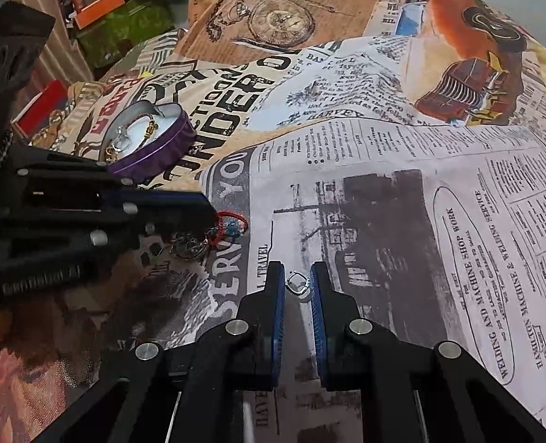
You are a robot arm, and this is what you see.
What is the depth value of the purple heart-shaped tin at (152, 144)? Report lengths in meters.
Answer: 0.235
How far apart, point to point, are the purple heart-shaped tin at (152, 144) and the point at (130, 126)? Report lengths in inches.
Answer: 3.0
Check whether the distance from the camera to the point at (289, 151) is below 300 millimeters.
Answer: Yes
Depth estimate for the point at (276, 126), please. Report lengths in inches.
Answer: 9.8
